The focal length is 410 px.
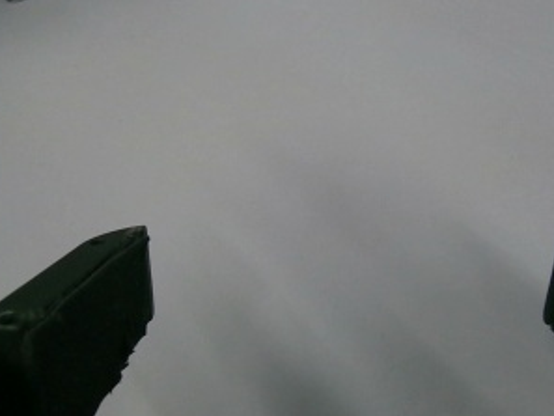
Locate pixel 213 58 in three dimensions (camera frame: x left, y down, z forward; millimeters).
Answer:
(34, -82, 225)

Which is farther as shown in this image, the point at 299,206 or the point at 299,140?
the point at 299,140

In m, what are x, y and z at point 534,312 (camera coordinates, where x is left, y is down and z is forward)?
(-0.083, 0.034, 0.125)

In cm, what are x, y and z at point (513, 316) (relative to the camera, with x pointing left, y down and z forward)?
(-7.7, 3.5, 12.5)

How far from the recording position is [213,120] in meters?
0.196

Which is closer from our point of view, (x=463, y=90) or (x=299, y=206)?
(x=299, y=206)

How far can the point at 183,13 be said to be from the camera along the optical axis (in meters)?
0.256

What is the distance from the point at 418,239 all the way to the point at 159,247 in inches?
3.85

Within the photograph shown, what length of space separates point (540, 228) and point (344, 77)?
11.5 cm

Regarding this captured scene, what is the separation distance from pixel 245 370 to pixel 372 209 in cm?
7.4

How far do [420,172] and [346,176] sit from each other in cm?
3.1

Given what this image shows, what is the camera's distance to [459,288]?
0.133 metres

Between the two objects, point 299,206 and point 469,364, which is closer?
point 469,364

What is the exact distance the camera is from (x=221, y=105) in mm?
202

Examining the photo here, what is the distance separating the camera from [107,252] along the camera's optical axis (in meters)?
0.078

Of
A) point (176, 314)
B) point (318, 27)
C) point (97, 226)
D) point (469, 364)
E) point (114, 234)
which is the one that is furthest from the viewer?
point (318, 27)

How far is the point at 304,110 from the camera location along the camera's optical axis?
7.57 inches

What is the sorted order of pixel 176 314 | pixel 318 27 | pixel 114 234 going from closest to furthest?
pixel 114 234
pixel 176 314
pixel 318 27

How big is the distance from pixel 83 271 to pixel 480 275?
0.121 meters

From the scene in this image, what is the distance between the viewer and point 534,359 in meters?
0.117

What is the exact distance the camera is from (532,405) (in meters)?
0.110

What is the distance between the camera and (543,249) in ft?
0.448
